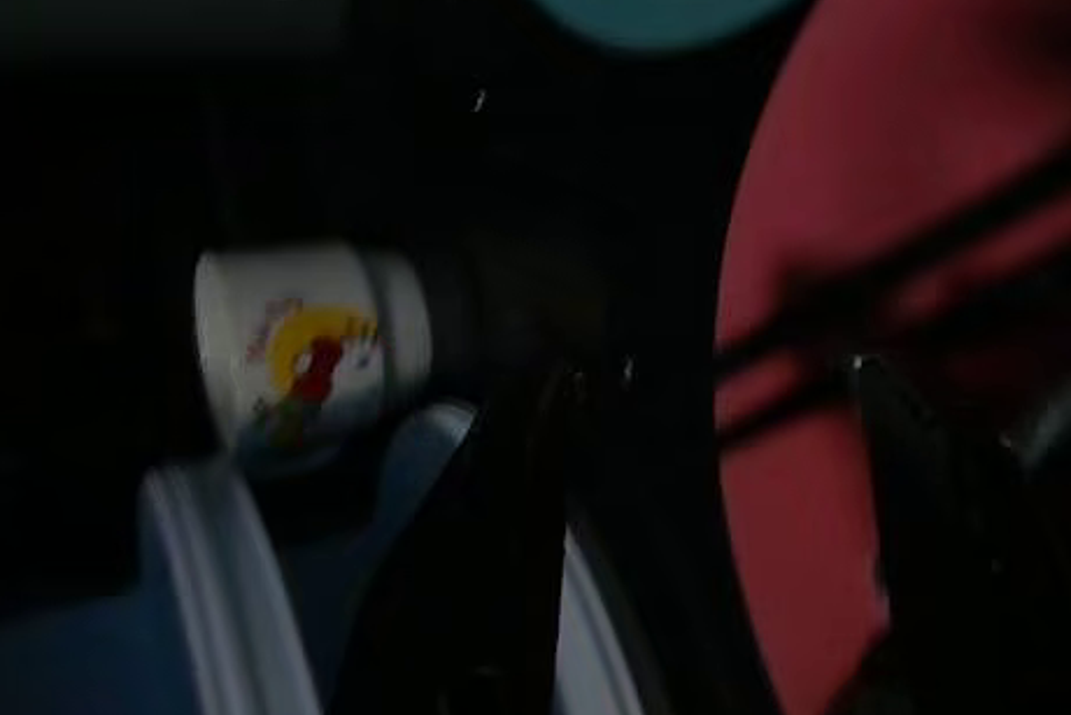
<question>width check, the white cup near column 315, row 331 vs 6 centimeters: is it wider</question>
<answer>yes</answer>
